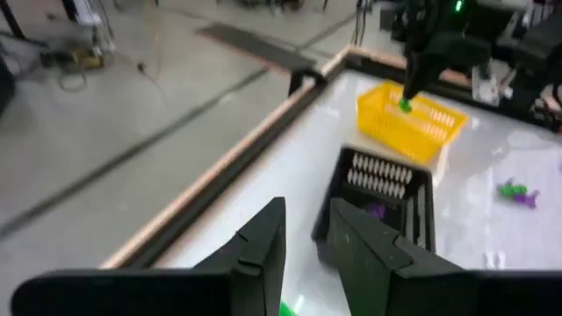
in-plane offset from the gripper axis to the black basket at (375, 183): 10.9 cm right / 9.9 cm down
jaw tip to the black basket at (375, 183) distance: 28.4 cm
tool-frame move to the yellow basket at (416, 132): 18.0 cm right / 4.5 cm down / 30.2 cm forward
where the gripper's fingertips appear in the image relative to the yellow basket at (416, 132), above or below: below
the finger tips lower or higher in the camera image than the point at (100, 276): higher
